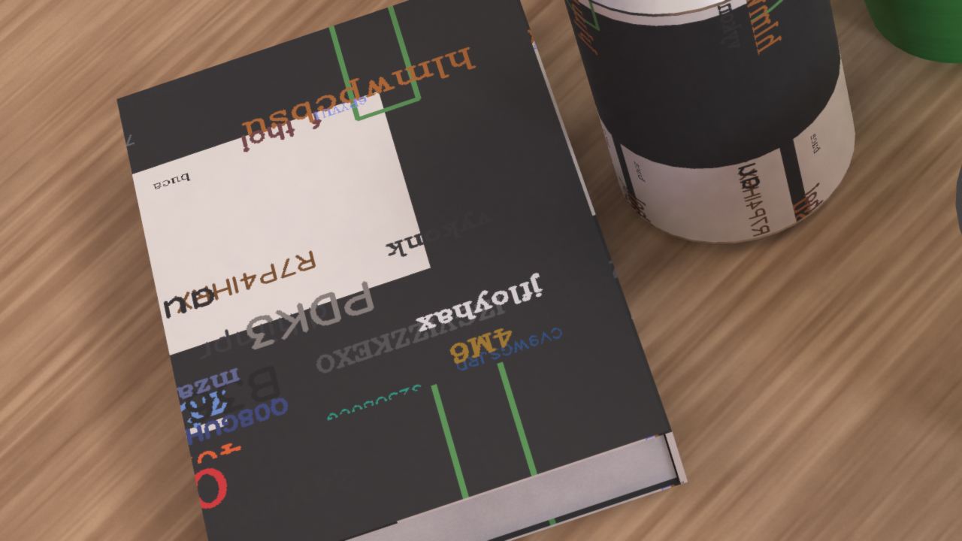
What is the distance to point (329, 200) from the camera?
0.865 m

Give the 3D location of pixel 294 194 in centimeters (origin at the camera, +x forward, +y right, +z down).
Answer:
(86.9, -5.7, -2.3)

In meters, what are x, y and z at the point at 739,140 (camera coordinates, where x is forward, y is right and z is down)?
(0.812, 0.074, -0.037)

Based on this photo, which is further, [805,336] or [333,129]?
[333,129]

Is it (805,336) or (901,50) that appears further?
(901,50)

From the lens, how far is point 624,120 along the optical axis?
2.690 feet

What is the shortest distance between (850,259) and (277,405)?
6.87 inches

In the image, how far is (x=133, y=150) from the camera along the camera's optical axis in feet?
2.942

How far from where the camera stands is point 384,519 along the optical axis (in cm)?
78.7

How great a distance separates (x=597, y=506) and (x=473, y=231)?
0.311 ft

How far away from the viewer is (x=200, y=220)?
34.32 inches

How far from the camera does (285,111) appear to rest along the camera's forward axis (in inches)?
35.12

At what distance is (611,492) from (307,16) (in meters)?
0.233

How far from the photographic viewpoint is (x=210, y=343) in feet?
2.758

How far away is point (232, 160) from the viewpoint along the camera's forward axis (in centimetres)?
88.4

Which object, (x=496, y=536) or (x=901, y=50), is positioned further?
(x=901, y=50)

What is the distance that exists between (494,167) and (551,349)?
0.073 metres

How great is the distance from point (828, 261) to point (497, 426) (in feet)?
0.384

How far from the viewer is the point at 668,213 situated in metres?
0.845

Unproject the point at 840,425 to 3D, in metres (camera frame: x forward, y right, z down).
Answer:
(0.804, 0.102, 0.044)

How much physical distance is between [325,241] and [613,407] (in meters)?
0.115
